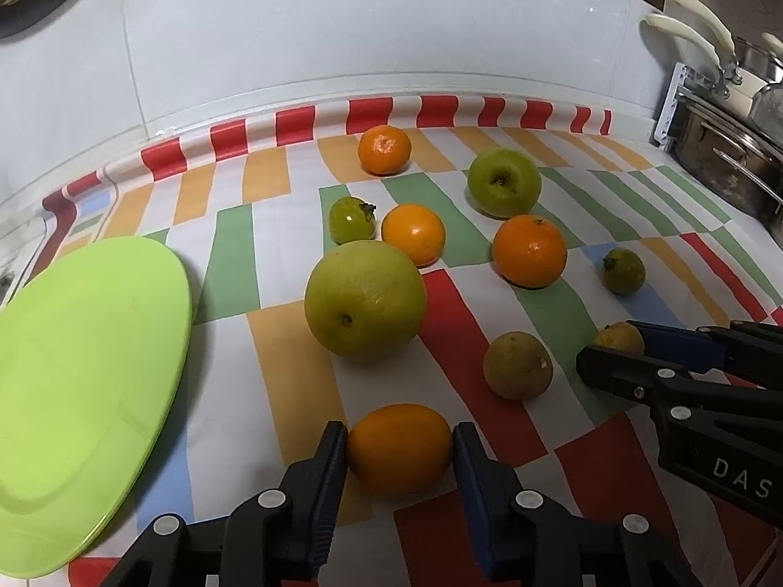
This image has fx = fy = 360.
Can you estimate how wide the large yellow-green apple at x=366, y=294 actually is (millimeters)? approx. 47 mm
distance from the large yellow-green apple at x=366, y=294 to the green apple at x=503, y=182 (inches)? approx. 5.4 in
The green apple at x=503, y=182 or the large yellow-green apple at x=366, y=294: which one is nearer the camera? the large yellow-green apple
